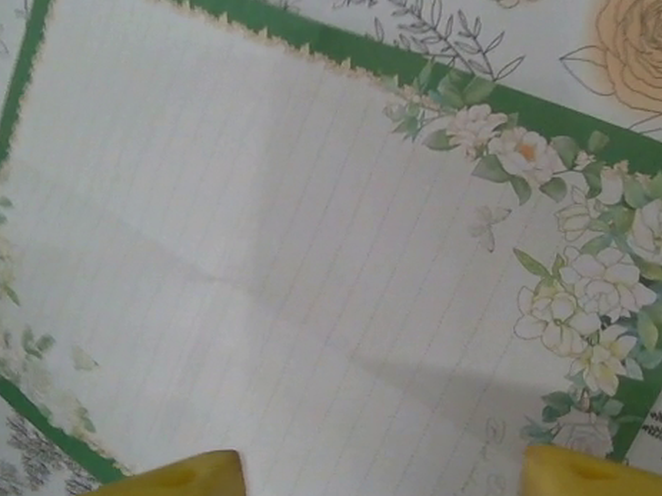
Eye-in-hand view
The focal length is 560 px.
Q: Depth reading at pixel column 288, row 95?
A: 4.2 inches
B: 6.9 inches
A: B
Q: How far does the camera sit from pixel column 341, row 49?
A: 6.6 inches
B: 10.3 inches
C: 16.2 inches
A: A
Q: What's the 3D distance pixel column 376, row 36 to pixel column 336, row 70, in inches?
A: 0.6 inches
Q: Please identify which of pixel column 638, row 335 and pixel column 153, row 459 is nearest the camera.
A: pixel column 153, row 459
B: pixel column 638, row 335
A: B
